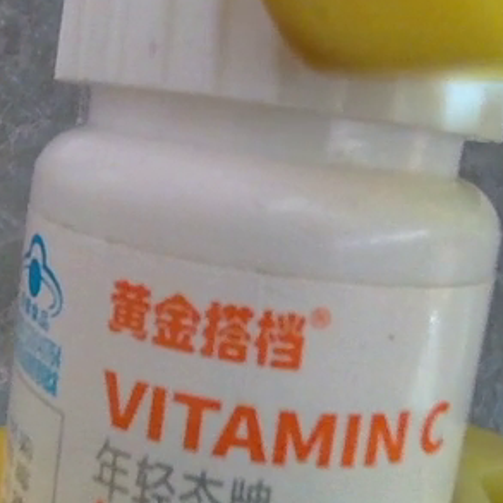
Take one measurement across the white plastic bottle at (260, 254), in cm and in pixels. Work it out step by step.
Real size ≈ 4.1 cm
Opposite edges: (27, 230), (492, 279)
Apparent size = √((492 - 27)² + (279 - 230)²) = 468 px
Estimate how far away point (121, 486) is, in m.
0.054
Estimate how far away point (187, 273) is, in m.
0.052
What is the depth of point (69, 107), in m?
0.369
